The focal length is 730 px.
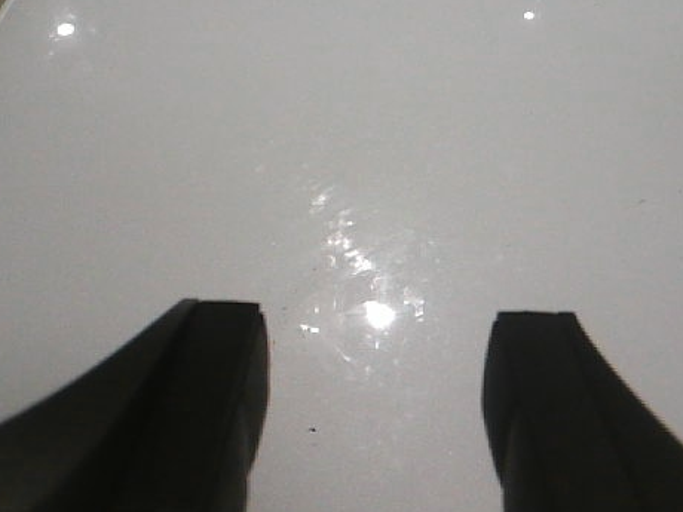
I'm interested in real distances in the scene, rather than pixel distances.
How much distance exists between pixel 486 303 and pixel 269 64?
24.8 cm

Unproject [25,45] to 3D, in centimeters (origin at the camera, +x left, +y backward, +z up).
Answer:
(24.0, -56.0, 16.1)

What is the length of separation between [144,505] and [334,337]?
1.031 feet

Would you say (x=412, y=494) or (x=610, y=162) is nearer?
(x=412, y=494)

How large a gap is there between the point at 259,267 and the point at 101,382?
33.2cm

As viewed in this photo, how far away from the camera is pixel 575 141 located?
0.46 meters

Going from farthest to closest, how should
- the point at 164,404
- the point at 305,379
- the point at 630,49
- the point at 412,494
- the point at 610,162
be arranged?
the point at 630,49 → the point at 610,162 → the point at 305,379 → the point at 412,494 → the point at 164,404

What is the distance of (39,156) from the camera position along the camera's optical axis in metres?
0.49

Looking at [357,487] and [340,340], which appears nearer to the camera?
[357,487]

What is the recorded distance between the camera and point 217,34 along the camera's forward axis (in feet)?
1.80

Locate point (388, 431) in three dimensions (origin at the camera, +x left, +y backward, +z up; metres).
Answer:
(-0.023, -0.363, -0.084)

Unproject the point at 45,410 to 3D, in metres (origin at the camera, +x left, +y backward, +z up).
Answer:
(0.033, -0.086, -0.017)

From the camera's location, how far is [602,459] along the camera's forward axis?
0.273 feet

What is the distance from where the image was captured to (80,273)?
17.02 inches

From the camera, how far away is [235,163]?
47.2cm

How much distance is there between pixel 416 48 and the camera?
0.52 metres

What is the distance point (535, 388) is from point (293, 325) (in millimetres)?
310

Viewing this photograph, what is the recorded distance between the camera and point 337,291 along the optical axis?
410mm

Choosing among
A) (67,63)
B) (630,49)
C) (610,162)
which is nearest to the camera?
(610,162)

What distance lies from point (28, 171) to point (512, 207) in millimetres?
310

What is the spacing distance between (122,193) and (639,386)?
320 mm

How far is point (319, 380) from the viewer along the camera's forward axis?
381 mm

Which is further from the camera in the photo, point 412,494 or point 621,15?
point 621,15
